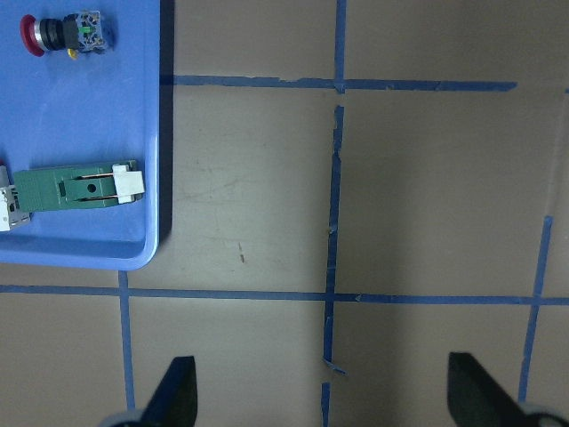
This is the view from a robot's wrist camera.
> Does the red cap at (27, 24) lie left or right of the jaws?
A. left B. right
A
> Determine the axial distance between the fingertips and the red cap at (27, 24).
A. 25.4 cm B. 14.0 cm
A
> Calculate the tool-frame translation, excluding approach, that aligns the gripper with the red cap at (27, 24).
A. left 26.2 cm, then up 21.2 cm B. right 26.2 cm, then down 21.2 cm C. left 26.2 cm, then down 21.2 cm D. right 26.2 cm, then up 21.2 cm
A
